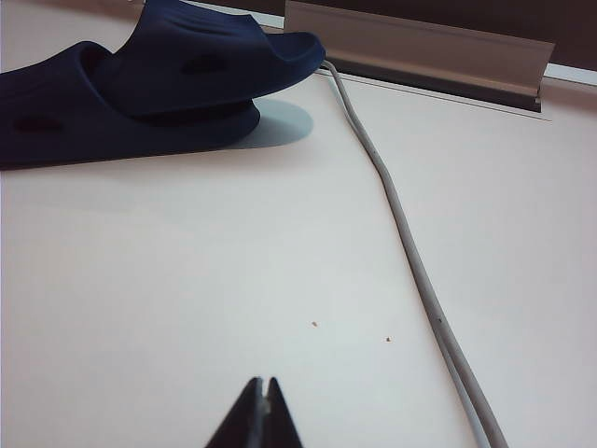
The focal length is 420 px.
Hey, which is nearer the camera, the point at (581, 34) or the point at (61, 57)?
The point at (61, 57).
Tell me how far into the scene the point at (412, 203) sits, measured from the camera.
33.9 centimeters.
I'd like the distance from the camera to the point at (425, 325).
24.7 centimeters.
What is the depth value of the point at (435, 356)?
23.1 centimeters.
